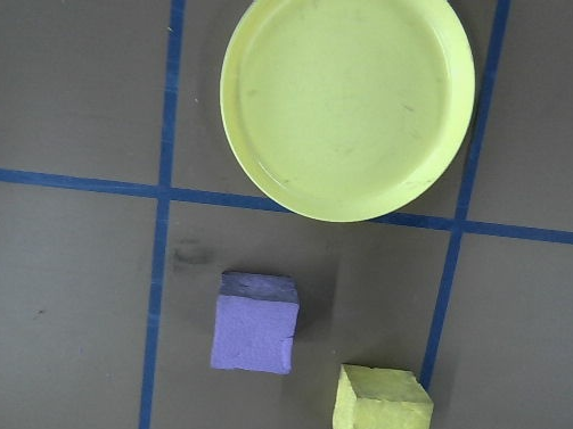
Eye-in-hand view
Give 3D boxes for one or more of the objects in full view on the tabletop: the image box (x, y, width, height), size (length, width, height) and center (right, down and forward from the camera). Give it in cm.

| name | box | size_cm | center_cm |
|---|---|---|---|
| purple cube | [211, 272, 89, 102] | [6.2, 6.0, 6.6] | [-2.5, 8.1, 41.0] |

